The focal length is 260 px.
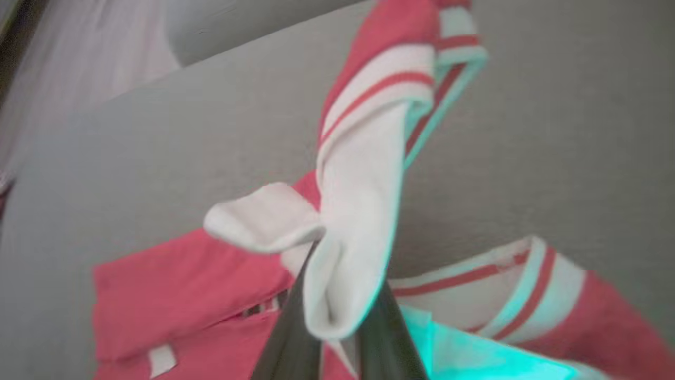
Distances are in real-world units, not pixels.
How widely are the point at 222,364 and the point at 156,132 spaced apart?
0.937ft

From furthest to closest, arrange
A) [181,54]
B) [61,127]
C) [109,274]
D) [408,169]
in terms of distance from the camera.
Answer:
[181,54], [61,127], [109,274], [408,169]

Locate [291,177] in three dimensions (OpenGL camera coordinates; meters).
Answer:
(-0.043, 0.031, -0.244)

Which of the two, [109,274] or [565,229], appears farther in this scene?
[109,274]

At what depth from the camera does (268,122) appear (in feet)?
0.89

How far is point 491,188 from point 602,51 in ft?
0.52

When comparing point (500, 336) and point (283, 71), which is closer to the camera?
point (500, 336)

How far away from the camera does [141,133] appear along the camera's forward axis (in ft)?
1.09

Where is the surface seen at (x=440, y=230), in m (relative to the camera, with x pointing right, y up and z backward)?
(0.079, -0.015, -0.200)

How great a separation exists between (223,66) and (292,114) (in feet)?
0.48

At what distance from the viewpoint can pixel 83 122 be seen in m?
0.40

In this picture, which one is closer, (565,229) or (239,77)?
(565,229)

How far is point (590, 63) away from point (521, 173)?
120 mm

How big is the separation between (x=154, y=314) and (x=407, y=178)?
0.27 meters

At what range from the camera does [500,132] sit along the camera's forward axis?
20.8 centimetres

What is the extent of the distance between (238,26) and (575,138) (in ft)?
1.73

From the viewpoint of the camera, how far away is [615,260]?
166 mm

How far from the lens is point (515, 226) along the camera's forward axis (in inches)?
7.44

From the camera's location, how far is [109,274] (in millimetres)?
274

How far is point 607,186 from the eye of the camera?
0.18 metres

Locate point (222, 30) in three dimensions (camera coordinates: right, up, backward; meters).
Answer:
(-0.210, 0.329, -0.465)

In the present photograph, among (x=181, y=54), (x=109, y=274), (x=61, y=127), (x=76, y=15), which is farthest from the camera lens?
(x=76, y=15)

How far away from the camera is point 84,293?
0.29 metres
